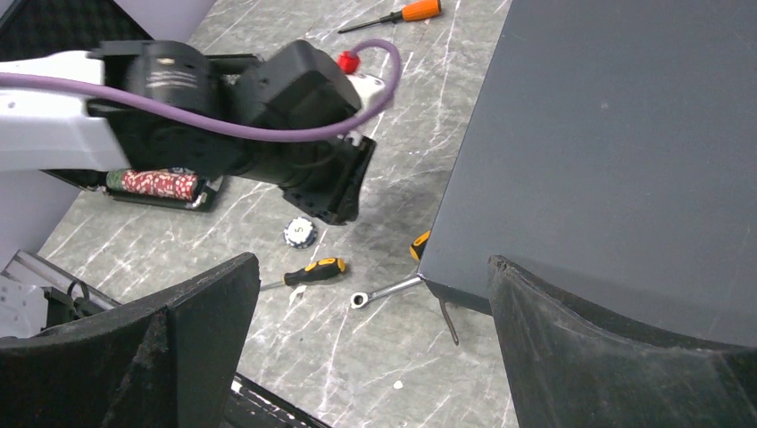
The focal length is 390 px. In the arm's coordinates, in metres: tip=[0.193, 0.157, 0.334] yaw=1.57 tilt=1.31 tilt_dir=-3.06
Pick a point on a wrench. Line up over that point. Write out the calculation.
Wrench: pixel (361, 299)
Where the gripper would land: (460, 345)
Offset right in the picture ≈ -0.120 m
Offset up in the picture ≈ 0.058 m
Picture right, in the arm's axes = (cos(yaw), sin(yaw)) = (cos(1.57), sin(1.57)) = (0.001, 1.000)
Picture up, in the arm's axes = (-sin(yaw), cos(yaw)) = (-1.000, 0.001)
Move = offset right · picture right + offset up · picture up = -0.120 · (0.001, 1.000) + 0.058 · (-1.000, 0.001) = (-0.058, -0.120) m
Target = tip + move = (0.193, 0.157) + (-0.058, -0.120) = (0.135, 0.037) m
Distance to move = √((-0.058)² + (-0.120)²) = 0.133 m
Lined up before the move (within 0.02 m)? 0.133 ≥ 0.02, so no
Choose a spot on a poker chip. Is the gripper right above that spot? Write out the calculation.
Poker chip: pixel (301, 232)
Where the gripper would land: (460, 345)
Offset right in the picture ≈ -0.209 m
Offset up in the picture ≈ 0.155 m
Picture right, in the arm's axes = (cos(yaw), sin(yaw)) = (cos(1.57), sin(1.57)) = (0.001, 1.000)
Picture up, in the arm's axes = (-sin(yaw), cos(yaw)) = (-1.000, 0.001)
Move = offset right · picture right + offset up · picture up = -0.209 · (0.001, 1.000) + 0.155 · (-1.000, 0.001) = (-0.155, -0.209) m
Target = tip + move = (0.193, 0.157) + (-0.155, -0.209) = (0.038, -0.052) m
Distance to move = √((-0.155)² + (-0.209)²) = 0.260 m
Lined up (within 0.02 m)? 0.260 ≥ 0.02, so no
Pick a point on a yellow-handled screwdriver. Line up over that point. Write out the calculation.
Yellow-handled screwdriver: pixel (324, 269)
Where the gripper would land: (460, 345)
Offset right in the picture ≈ -0.162 m
Offset up in the picture ≈ 0.093 m
Picture right, in the arm's axes = (cos(yaw), sin(yaw)) = (cos(1.57), sin(1.57)) = (0.001, 1.000)
Picture up, in the arm's axes = (-sin(yaw), cos(yaw)) = (-1.000, 0.001)
Move = offset right · picture right + offset up · picture up = -0.162 · (0.001, 1.000) + 0.093 · (-1.000, 0.001) = (-0.093, -0.162) m
Target = tip + move = (0.193, 0.157) + (-0.093, -0.162) = (0.100, -0.005) m
Distance to move = √((-0.093)² + (-0.162)²) = 0.187 m
Lined up before the move (within 0.02 m)? 0.187 ≥ 0.02, so no
